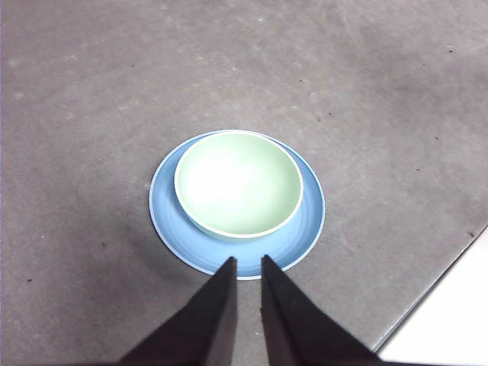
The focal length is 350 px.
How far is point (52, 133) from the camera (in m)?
0.448
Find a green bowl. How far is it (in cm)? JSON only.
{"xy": [239, 183], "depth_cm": 43.1}
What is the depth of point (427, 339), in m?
0.355
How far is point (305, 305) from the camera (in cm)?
8.7
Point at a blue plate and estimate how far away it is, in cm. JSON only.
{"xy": [288, 244], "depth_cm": 38.9}
